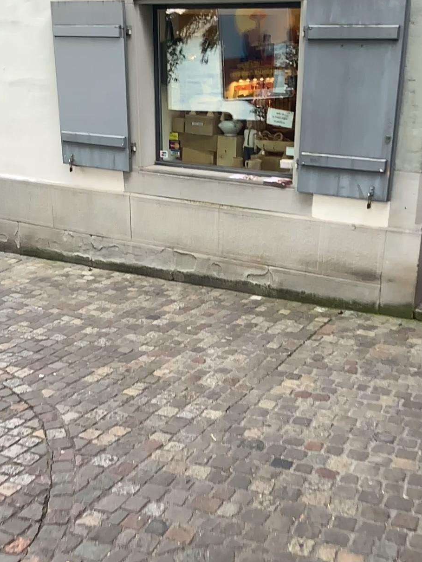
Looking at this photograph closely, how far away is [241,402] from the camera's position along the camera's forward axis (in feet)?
12.1

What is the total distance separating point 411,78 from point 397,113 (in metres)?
0.21

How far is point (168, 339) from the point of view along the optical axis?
15.0ft

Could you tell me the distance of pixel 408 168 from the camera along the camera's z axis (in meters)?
4.74

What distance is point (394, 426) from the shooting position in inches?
135

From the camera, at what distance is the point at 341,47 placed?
15.4 feet

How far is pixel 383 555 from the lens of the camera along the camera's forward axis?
2.49 meters

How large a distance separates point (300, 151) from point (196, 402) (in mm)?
2086

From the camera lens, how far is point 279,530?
2645 millimetres

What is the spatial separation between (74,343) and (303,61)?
232cm

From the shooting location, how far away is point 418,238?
16.0 ft

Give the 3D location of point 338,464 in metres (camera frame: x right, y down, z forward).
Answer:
(0.53, 0.77, 3.08)

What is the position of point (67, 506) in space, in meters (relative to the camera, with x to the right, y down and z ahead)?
(-0.55, 0.87, 2.81)

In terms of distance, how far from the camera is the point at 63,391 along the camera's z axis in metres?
3.89

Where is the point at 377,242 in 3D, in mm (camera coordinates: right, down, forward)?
(1112, -259, 5011)
